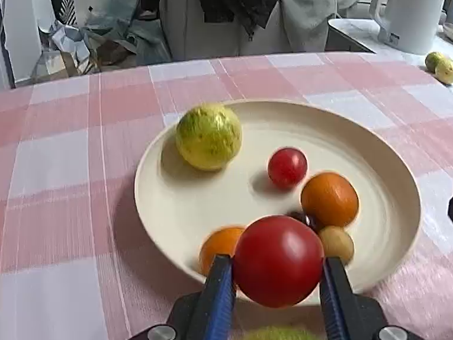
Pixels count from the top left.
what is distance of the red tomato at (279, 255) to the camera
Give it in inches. 4.4
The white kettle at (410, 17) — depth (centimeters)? 76.3
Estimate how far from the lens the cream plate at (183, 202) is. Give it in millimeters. 249
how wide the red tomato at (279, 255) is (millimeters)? 30
